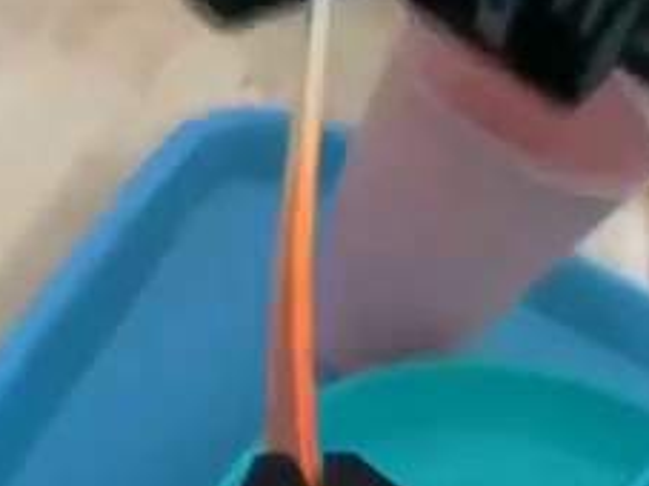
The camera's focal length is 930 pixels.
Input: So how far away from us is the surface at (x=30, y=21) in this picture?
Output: 15.6 in
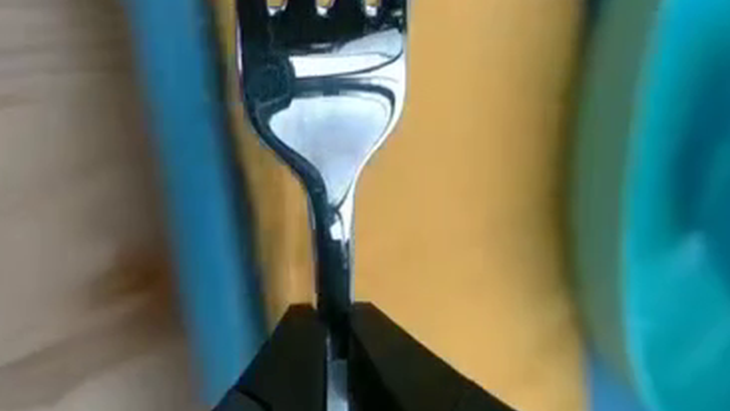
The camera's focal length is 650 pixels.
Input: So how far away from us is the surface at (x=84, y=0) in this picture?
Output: 4.4 in
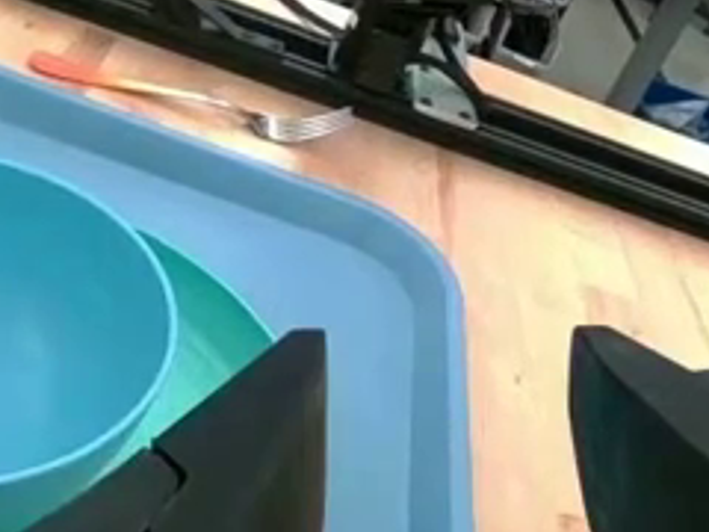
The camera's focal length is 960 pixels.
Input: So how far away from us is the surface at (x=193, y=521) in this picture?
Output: 2.5 in
